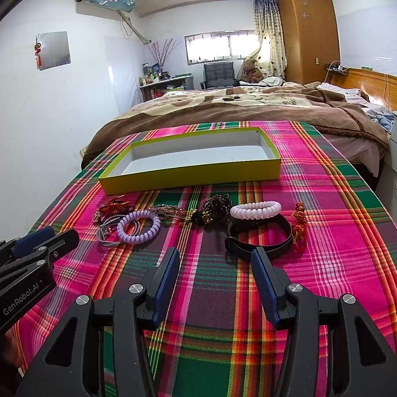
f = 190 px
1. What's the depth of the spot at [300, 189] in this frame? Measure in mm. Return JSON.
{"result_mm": 228}
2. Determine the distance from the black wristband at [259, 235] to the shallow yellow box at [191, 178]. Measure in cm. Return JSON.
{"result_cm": 12.6}
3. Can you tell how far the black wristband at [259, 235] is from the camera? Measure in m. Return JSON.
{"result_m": 0.181}
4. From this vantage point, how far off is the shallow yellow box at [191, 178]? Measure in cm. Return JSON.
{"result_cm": 26.2}
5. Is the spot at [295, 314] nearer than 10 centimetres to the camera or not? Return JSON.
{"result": true}
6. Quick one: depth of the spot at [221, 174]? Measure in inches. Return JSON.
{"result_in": 10.0}
